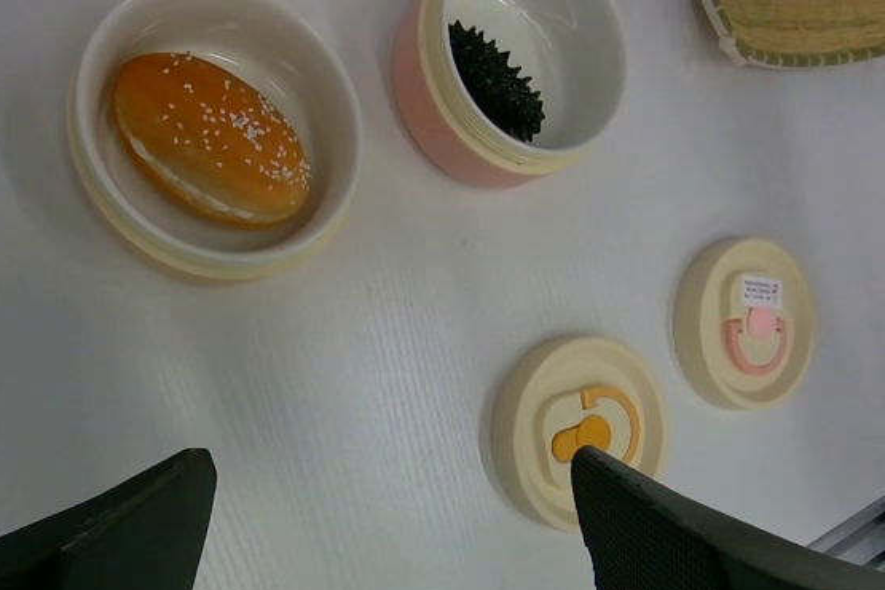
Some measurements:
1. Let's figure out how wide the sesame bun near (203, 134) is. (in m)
Approximately 0.053 metres.
